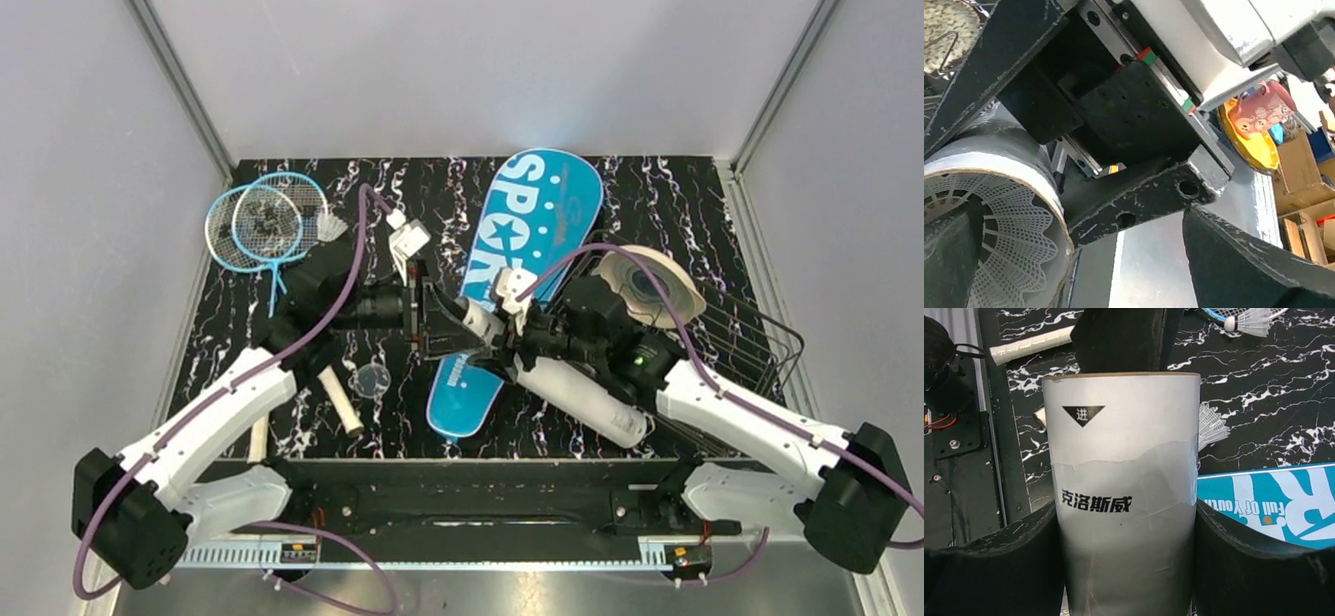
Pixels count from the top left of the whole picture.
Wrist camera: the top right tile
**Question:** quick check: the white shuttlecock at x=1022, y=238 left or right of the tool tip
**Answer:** Left

